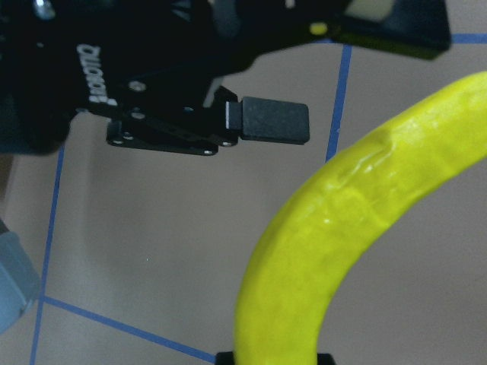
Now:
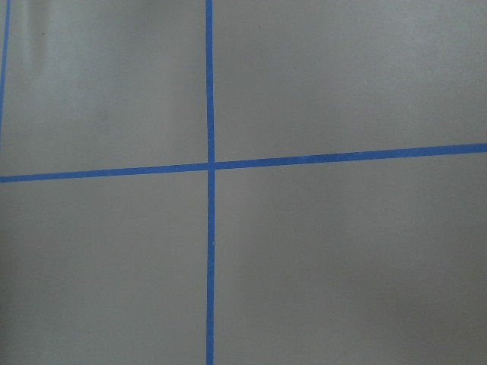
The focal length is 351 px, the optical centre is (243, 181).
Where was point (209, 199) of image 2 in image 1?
[340, 79]
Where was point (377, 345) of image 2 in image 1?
out of view
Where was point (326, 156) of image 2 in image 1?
out of view
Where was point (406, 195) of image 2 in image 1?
out of view
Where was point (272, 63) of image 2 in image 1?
out of view
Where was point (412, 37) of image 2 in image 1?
out of view
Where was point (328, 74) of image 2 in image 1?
out of view
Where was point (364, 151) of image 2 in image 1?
out of view
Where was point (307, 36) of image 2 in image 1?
out of view
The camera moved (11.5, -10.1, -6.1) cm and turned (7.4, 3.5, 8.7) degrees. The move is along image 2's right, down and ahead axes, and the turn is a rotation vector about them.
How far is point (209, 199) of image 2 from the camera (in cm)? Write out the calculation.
Match in image 1: (340, 79)
Lens distortion: small
Without the rotation = (340, 79) rotated by (-7.4, -3.5, -8.7) degrees = (302, 116)
Disparity in x = 302 - 209 = 93 px
Pixels from centre = 302 - 243 = 59 px
Depth = (focal length · move right - pixels from centre · move ahead) / disparity = (351 · 11.5 - 59 · (-6.1)) / 93 = (4036.5 - (-359.9)) / 93 = 4396.4 / 93 = 47.3 cm
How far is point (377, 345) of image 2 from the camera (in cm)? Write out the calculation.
Match in image 1: out of view, so can't triangulate
Depth ≈ 39.0 cm
